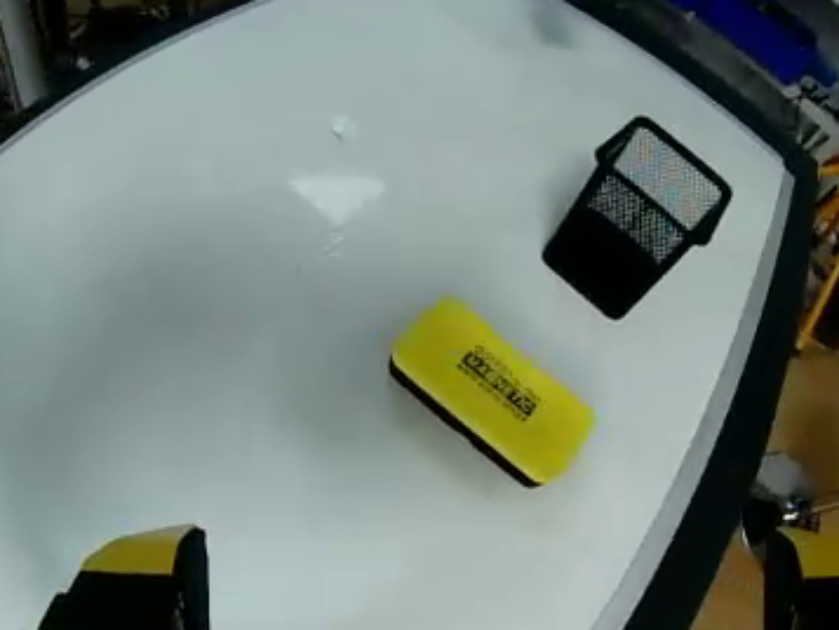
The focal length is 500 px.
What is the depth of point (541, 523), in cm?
25.5
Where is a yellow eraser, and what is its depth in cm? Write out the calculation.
Position in the image: (529, 424)
Opposite edges: (411, 326), (571, 457)
Size in pixels = √((571 − 411)² + (457 − 326)²) = 207 px
Real size ≈ 10.8 cm
Depth = focal length × real size / size in pixels = 500 × 10.8 / 207 = 26.1 cm
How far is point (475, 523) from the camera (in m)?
0.246
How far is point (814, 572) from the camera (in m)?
0.064
